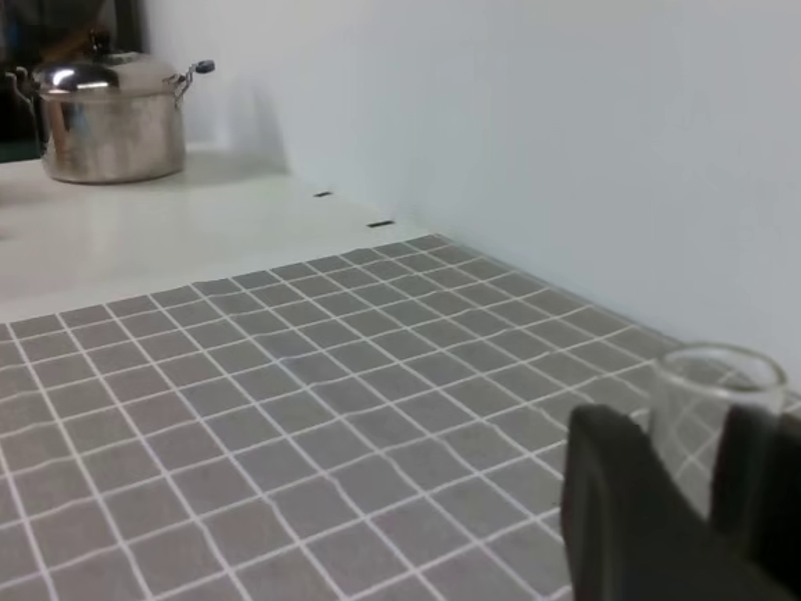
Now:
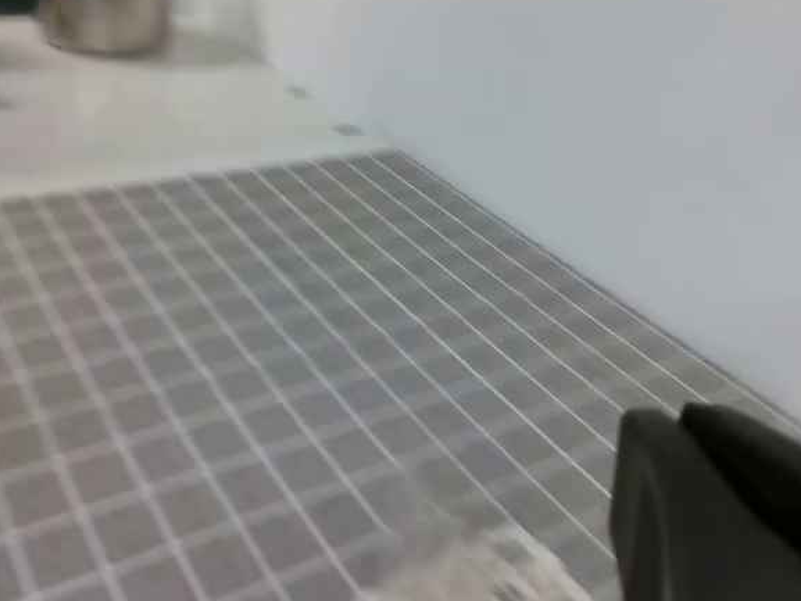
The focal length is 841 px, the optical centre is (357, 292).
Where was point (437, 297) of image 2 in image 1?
[501, 388]
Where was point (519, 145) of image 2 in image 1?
[580, 197]
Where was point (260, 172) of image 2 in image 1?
[275, 271]
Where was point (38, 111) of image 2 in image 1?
[30, 240]
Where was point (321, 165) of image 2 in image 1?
[345, 256]
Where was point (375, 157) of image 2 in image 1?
[409, 242]
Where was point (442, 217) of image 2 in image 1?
[496, 297]
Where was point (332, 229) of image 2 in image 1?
[362, 323]
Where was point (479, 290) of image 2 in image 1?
[555, 374]
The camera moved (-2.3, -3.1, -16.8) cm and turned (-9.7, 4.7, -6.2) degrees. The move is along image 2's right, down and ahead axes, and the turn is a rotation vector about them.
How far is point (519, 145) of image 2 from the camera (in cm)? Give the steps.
In image 1: (580, 197)
Lens distortion: small
With the camera's turn undone = (580, 197) rotated by (9.7, -4.7, 6.2) degrees = (530, 74)
Disparity in y = 74 - 145 = -71 px
Pixels from centre = 74 - 292 = -218 px
Depth = (focal length · move down - pixels from centre · move ahead) / disparity = (841 · (-3.1) - (-218) · (-16.8)) / (-71) = (-2607.1 - 3662.4) / (-71) = -6269.5 / (-71) = 88.3 cm
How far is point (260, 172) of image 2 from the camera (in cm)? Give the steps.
In image 1: (275, 271)
Lens distortion: small
With the camera's turn undone = (275, 271) rotated by (9.7, -4.7, 6.2) degrees = (213, 113)
Disparity in y = 113 - 172 = -59 px
Pixels from centre = 113 - 292 = -179 px
Depth = (focal length · move down - pixels from centre · move ahead) / disparity = (841 · (-3.1) - (-179) · (-16.8)) / (-59) = (-2607.1 - 3007.2) / (-59) = -5614.3 / (-59) = 95.2 cm
